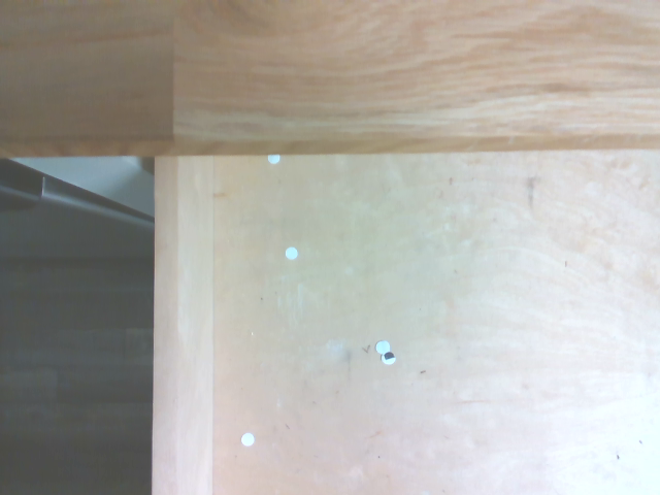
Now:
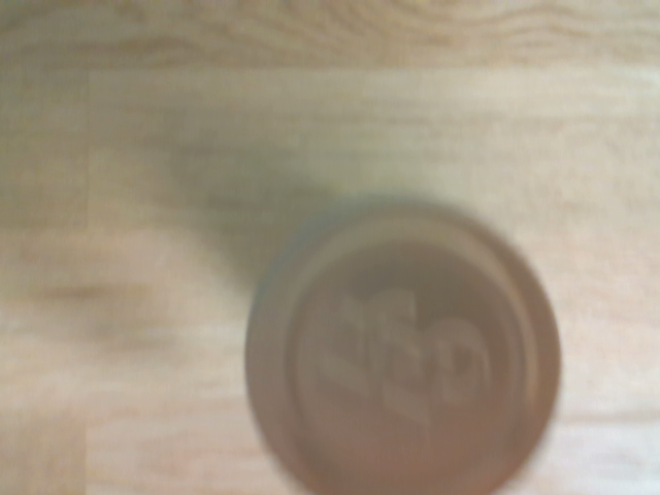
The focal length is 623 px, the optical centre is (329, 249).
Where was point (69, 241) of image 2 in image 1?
out of view
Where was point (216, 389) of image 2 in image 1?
out of view
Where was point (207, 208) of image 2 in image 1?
out of view
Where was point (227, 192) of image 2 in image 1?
out of view
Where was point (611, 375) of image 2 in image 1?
out of view
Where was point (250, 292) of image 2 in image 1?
out of view
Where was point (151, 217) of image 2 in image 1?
out of view
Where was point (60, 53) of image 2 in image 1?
out of view
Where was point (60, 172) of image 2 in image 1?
out of view
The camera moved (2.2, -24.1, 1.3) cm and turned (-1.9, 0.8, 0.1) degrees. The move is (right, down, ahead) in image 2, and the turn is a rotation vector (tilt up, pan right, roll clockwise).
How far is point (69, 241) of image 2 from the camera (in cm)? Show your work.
Same point in image 1: out of view, so can't triangulate
Estimated depth ≈ 20.0 cm
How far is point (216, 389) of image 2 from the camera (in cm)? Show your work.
Same point in image 1: out of view, so can't triangulate
Estimated depth ≈ 20.0 cm
